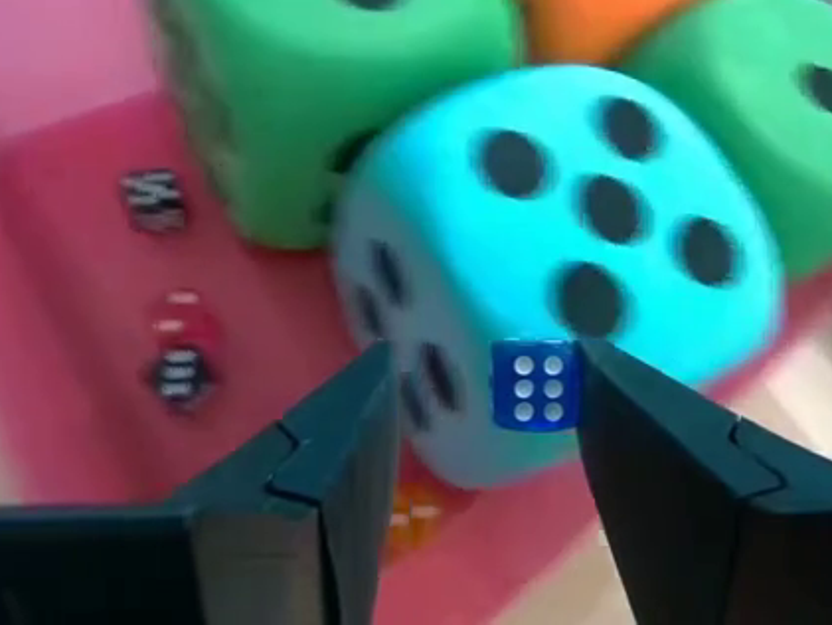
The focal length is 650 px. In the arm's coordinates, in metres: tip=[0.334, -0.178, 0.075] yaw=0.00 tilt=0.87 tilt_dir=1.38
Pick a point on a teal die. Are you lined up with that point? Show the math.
Teal die: at (570, 258)
Where the gripper would land, going straight down: (499, 375)
Gap right in the picture ≈ 0.017 m
Gap up in the picture ≈ 0.027 m
Picture right, in the arm's axes = (cos(yaw), sin(yaw)) = (cos(0.00), sin(0.00)) = (1.000, 0.000)
Picture up, in the arm's axes = (-sin(yaw), cos(yaw)) = (0.000, 1.000)
Move = gap right · picture right + gap up · picture up = 0.017 · (1.000, 0.000) + 0.027 · (0.000, 1.000) = (0.017, 0.027) m
Target = tip + move = (0.334, -0.178) + (0.017, 0.027) = (0.351, -0.151) m
Length of the move = √(0.017² + 0.027²) = 0.032 m
Lined up (within 0.02 m)? 0.032 ≥ 0.02, so no
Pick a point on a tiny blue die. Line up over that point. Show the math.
Tiny blue die: at (534, 384)
Where the gripper would land, going straight down: (499, 375)
Gap right in the picture ≈ 0.004 m
Gap up in the picture ≈ -0.003 m
Picture right, in the arm's axes = (cos(yaw), sin(yaw)) = (cos(0.00), sin(0.00)) = (1.000, 0.000)
Picture up, in the arm's axes = (-sin(yaw), cos(yaw)) = (0.000, 1.000)
Move = gap right · picture right + gap up · picture up = 0.004 · (1.000, 0.000) + (-0.003) · (0.000, 1.000) = (0.004, -0.003) m
Target = tip + move = (0.334, -0.178) + (0.004, -0.003) = (0.338, -0.181) m
Length of the move = √(0.004² + (-0.003)²) = 0.005 m
Lined up to begin with (within 0.02 m)? 0.005 < 0.02, so yes
